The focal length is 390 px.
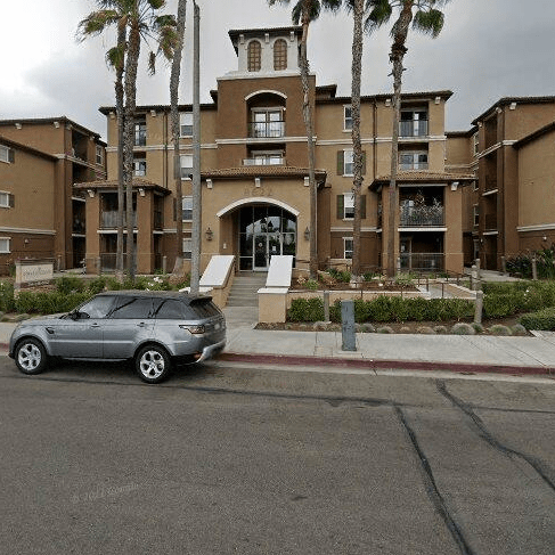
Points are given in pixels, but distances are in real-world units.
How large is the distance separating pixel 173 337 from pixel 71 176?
97.2 ft

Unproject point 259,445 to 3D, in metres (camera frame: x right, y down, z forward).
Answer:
(-0.23, 2.06, 5.03)

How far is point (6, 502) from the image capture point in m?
3.77

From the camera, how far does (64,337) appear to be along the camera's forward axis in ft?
25.7

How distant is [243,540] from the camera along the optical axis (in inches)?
131

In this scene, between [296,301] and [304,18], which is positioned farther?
[304,18]

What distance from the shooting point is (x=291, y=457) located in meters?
4.73

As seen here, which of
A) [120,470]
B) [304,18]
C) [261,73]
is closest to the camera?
[120,470]

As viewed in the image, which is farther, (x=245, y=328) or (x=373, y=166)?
(x=373, y=166)

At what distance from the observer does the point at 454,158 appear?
3598 centimetres

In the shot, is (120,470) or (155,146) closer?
(120,470)

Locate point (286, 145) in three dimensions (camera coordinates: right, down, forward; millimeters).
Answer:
(588, -8821, 25601)

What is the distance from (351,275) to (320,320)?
549 cm

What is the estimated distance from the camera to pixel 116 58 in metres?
16.1

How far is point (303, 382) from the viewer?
7.69m

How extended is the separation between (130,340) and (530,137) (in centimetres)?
2880

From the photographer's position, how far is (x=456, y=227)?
2320 cm

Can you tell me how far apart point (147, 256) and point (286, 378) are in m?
20.0

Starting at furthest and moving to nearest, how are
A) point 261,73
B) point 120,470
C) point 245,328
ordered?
1. point 261,73
2. point 245,328
3. point 120,470

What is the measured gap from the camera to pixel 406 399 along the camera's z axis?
22.3 ft

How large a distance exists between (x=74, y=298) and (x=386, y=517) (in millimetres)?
13359

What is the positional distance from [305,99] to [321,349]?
1337 cm

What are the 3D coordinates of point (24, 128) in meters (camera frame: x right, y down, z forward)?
(-20.54, -12.13, 30.66)
